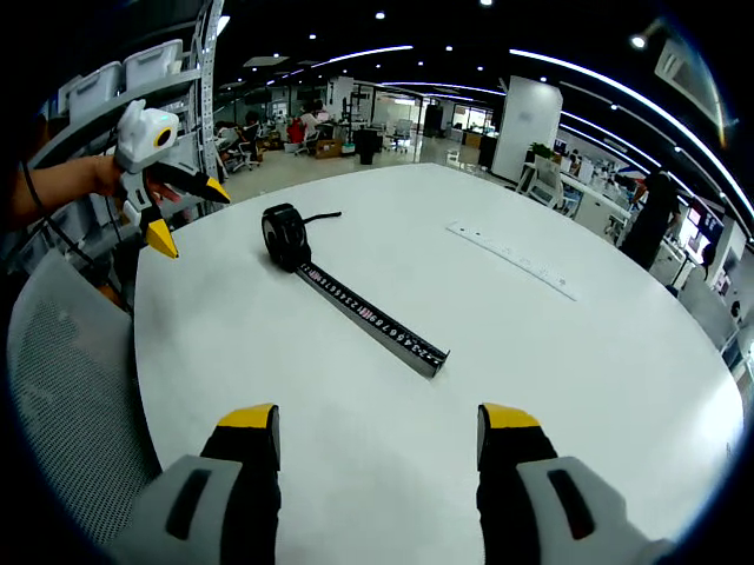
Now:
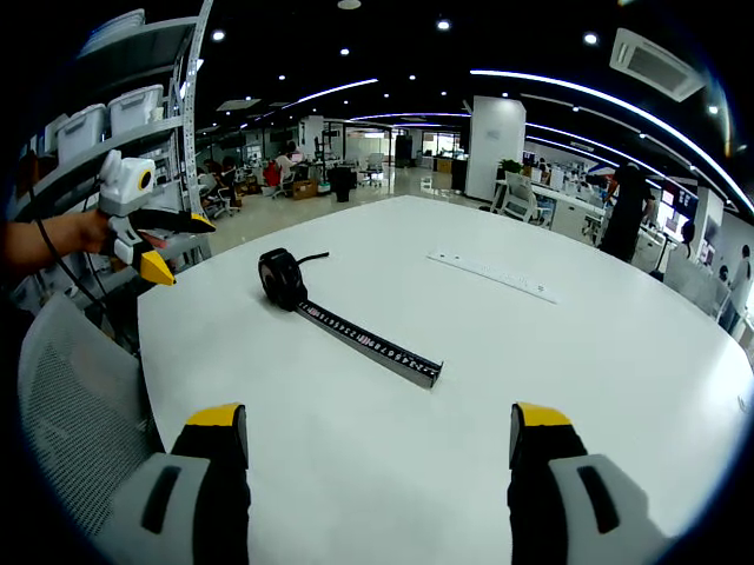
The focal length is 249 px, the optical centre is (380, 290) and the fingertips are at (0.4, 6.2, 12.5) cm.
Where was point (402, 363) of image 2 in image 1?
[404, 345]
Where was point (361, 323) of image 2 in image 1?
[365, 293]
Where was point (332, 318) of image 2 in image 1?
[334, 284]
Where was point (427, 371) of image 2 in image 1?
[430, 358]
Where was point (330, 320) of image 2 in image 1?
[331, 287]
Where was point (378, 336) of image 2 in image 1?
[381, 310]
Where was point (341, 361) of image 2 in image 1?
[340, 335]
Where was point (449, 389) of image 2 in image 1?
[452, 380]
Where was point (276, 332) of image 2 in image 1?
[274, 295]
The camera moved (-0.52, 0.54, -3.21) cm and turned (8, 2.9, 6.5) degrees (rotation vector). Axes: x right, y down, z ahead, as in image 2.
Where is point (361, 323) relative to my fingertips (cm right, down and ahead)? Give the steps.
Same point in image 1: (365, 293)
Lens distortion: small
Without the rotation = (365, 293) rotated by (-8, -2.9, -6.5) degrees = (354, 331)
Parallax in y = 331 - 323 = 8 px, too small to triangulate
Depth by eye ~ 35.1 cm
Right of the camera = (x - centre x) * depth / focal length = (361 - 380) * 35.1 / 249 = -2.7 cm
Down from the camera = (y - centre y) * depth / focal length = (323 - 290) * 35.1 / 249 = 4.7 cm
From the fingertips = (right, down, depth) - fingertips = (-2.7, 4.7, 35.1) - (0.4, 6.2, 12.5) = (-3.1, -1.5, 22.6) cm
If I closed now, would that point be between the fingertips? no
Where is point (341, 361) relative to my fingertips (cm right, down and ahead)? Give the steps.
Same point in image 1: (340, 335)
Lens distortion: too large to triangulate
Depth by eye ~ 28.8 cm
Right of the camera ~ -4.8 cm
Down from the camera ~ 8.6 cm
From the fingertips = (right, down, depth) - fingertips = (-4.8, 8.6, 28.8) - (0.4, 6.2, 12.5) = (-5.2, 2.4, 16.3) cm
If I closed now, would that point be between the fingertips? no
